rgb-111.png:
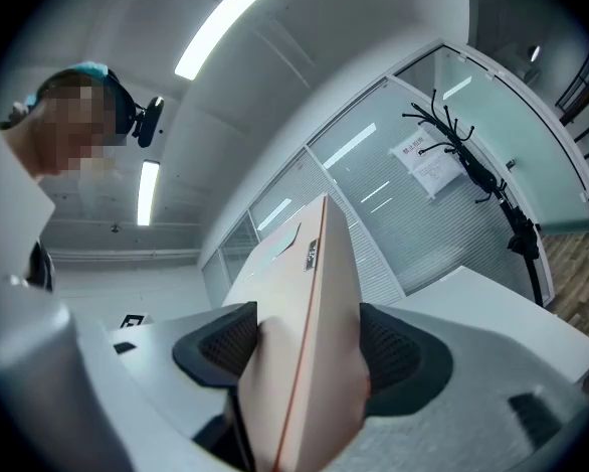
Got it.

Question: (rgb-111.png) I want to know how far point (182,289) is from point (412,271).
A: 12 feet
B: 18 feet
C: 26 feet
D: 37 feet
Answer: A

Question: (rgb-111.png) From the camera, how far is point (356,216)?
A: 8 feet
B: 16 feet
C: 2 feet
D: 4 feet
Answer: D

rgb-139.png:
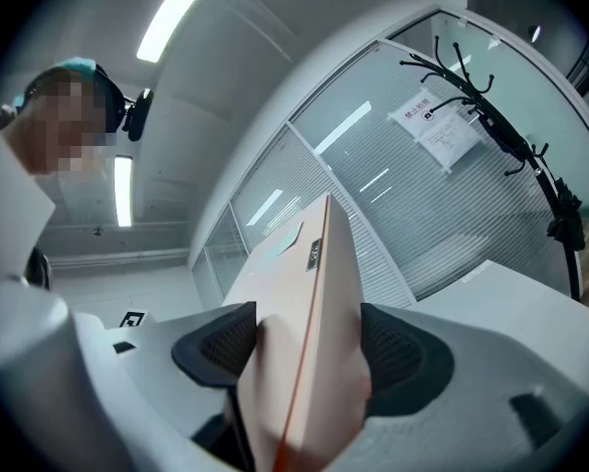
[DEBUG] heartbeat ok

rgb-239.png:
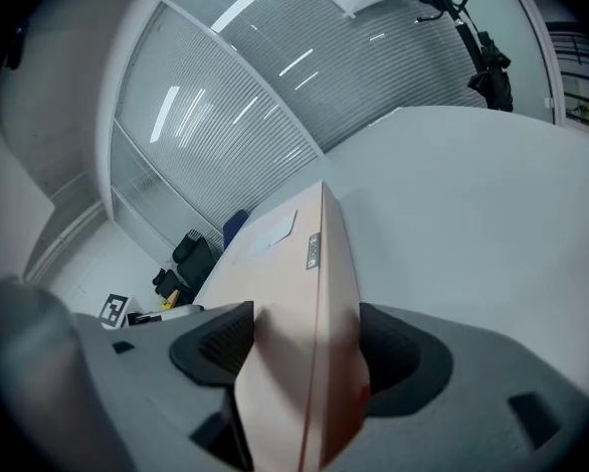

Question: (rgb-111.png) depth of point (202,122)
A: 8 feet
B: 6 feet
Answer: B

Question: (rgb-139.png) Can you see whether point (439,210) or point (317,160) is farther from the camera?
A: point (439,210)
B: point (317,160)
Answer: B

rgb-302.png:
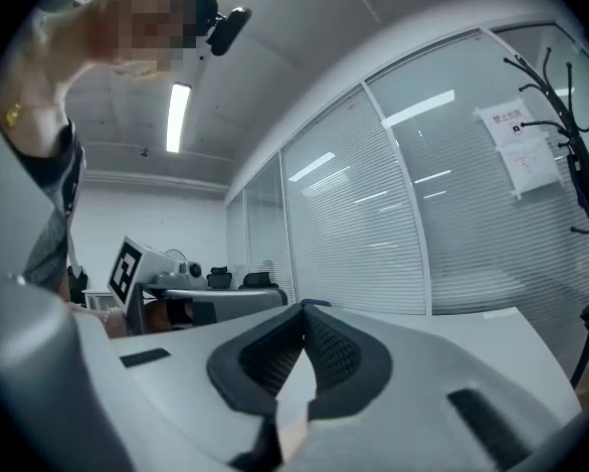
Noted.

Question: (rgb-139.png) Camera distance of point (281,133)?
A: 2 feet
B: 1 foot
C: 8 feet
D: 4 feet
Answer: D

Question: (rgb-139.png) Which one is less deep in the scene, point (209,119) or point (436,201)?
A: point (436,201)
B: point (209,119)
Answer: A

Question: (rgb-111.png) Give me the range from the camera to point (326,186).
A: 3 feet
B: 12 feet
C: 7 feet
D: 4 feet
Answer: D

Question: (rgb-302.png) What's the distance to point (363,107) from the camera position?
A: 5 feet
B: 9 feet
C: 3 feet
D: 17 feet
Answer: C

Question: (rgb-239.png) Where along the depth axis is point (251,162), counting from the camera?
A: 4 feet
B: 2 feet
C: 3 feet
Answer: C

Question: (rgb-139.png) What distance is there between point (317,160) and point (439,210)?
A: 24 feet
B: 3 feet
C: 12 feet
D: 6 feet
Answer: B

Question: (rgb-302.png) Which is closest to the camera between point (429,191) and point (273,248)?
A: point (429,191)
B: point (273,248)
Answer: A

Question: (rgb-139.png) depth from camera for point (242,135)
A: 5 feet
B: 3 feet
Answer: A

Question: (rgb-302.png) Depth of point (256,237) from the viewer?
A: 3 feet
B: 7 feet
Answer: B

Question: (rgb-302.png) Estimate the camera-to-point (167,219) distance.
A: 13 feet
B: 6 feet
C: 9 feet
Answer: C

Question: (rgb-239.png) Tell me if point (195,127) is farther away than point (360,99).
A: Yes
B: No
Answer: A

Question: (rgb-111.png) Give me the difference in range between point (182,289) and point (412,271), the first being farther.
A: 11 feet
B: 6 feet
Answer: B

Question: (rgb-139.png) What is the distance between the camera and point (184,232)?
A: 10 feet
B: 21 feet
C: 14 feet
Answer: A

